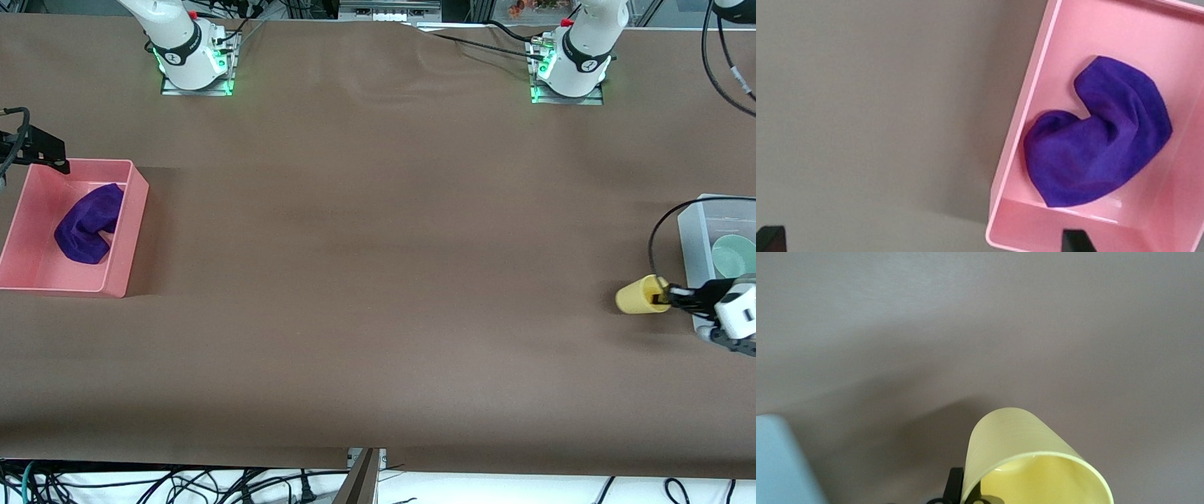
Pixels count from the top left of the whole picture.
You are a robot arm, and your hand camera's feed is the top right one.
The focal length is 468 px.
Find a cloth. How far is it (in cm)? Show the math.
Pixel: (1100, 135)
Endpoints: (1040, 192), (1151, 80)
Apparent size = √((1151 − 1040)² + (192 − 80)²) = 158 px
True size ≈ 20.1 cm
Depth = focal length × true size / apparent size = 468 × 20.1 / 158 = 59.5 cm
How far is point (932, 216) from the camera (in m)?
0.644
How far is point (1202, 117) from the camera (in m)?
0.579
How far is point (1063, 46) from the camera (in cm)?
58.0
